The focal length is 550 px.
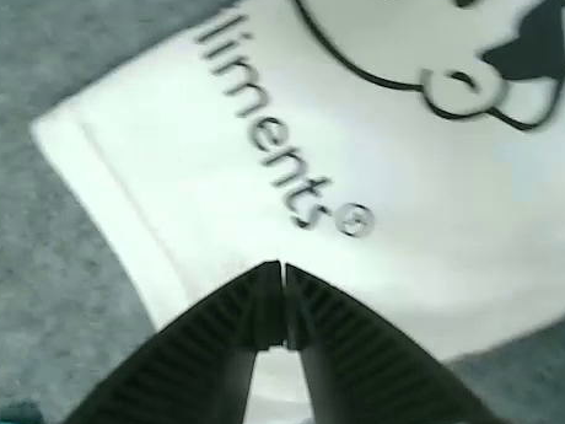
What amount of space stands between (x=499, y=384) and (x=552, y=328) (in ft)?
0.097

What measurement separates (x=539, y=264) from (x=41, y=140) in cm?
18.9

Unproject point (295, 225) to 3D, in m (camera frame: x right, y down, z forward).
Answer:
(0.005, 0.005, 0.207)

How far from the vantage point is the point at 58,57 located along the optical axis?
0.204 meters

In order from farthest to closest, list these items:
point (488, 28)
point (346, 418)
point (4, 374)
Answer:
point (4, 374), point (488, 28), point (346, 418)

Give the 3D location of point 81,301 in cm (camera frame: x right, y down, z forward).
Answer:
(-8.0, 3.5, 22.9)

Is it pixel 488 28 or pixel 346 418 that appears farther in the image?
pixel 488 28

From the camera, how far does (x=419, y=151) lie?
0.635ft

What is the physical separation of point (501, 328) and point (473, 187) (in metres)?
0.056

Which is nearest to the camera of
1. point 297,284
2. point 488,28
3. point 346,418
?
point 346,418

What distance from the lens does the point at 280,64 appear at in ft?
0.635

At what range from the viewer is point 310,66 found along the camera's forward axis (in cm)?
19.2

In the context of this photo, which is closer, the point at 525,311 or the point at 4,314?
the point at 525,311

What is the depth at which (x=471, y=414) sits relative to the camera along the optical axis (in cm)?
8.4

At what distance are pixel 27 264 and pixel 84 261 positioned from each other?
23 mm

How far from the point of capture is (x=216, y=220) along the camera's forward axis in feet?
0.694

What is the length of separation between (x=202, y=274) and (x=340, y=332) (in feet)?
0.389

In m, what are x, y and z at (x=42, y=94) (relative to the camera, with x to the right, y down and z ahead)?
(-0.088, -0.044, 0.209)

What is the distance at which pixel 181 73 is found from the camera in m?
0.200

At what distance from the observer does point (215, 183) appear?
0.208m

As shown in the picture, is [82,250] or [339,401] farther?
[82,250]

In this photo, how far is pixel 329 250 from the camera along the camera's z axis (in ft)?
0.682

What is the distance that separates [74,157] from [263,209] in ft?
0.243
